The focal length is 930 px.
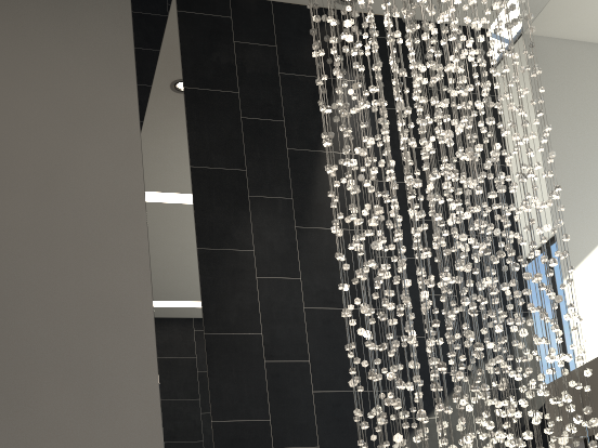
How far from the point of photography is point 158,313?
5752mm

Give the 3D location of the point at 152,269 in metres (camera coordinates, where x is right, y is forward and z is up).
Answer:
(-0.90, 5.86, -0.29)

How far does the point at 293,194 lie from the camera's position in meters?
6.38

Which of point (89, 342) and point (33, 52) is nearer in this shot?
point (89, 342)

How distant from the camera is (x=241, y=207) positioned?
20.4ft

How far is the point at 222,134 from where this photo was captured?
6.42 metres

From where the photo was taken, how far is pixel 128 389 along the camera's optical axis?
549 centimetres

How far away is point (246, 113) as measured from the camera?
6.55 metres

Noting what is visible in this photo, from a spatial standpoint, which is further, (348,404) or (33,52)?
(33,52)

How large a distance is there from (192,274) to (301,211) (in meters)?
0.89

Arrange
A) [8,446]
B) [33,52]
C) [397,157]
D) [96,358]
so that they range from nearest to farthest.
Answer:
[8,446] < [96,358] < [33,52] < [397,157]

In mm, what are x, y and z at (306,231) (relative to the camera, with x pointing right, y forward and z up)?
(47, 6297, -54)

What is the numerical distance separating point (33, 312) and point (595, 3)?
4613 mm

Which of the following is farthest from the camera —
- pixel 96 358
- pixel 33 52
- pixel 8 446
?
pixel 33 52

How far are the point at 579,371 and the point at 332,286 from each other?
73.4 inches

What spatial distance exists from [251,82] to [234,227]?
1.07 metres

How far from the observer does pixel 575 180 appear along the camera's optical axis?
23.4ft

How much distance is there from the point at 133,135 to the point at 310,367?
1.82 m

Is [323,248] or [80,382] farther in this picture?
[323,248]

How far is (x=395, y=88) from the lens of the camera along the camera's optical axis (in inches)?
214

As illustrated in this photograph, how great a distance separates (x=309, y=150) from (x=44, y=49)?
1753 millimetres

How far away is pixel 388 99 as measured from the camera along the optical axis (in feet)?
22.8

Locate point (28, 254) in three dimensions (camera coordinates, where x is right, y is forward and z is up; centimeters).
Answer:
(-158, 568, -19)
